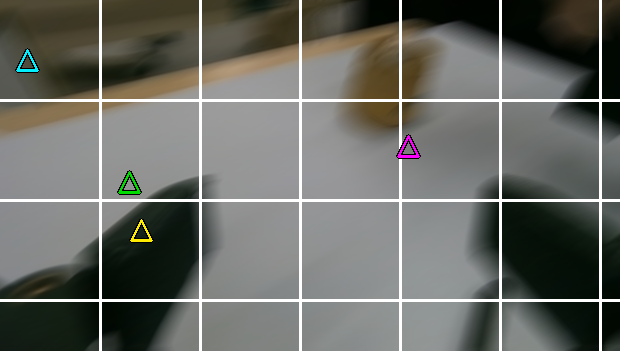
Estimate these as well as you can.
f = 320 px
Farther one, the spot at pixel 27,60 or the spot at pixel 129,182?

The spot at pixel 27,60

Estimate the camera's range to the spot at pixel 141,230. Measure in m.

0.066 m

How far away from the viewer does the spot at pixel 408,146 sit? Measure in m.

0.333 m

